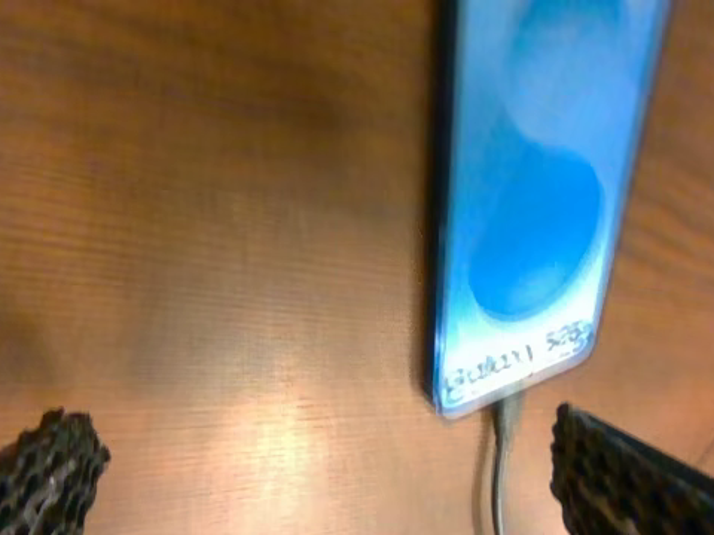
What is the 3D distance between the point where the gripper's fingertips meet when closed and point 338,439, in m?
0.064

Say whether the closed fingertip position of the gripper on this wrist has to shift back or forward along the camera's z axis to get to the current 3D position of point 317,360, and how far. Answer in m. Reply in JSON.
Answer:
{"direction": "forward", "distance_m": 0.045}

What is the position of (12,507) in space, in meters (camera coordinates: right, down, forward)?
(-0.051, 0.036, 0.068)

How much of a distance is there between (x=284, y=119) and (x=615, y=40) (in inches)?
4.27

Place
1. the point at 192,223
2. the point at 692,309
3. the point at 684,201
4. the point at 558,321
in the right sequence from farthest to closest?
the point at 692,309 → the point at 684,201 → the point at 558,321 → the point at 192,223

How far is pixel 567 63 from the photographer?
14.3cm

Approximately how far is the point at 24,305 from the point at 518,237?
0.443 ft

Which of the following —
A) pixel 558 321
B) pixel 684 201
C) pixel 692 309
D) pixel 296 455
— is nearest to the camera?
pixel 296 455

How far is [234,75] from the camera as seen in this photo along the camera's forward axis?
0.338ft

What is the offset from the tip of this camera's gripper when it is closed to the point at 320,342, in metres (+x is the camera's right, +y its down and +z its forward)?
(-0.004, -0.012, 0.043)

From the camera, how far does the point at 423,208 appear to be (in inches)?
5.57

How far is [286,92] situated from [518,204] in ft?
0.263

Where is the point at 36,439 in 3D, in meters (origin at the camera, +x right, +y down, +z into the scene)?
(-0.053, 0.028, 0.076)

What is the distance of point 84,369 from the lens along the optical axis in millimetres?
107

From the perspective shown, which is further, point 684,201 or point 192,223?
point 684,201

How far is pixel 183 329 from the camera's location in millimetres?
116

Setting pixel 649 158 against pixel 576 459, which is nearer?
pixel 576 459

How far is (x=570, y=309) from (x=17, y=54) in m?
0.180

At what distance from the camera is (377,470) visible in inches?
6.70

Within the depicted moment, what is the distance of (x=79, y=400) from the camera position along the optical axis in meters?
0.109

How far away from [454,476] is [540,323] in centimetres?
7.2

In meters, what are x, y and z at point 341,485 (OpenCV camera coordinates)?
(-0.005, 0.074, 0.163)

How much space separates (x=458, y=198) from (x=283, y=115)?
0.185ft

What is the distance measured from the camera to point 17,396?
0.332ft

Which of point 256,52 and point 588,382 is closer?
point 256,52

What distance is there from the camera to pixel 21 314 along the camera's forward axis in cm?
9.6

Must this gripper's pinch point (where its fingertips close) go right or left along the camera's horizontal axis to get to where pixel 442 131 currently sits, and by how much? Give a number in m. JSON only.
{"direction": "right", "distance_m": 0.030}
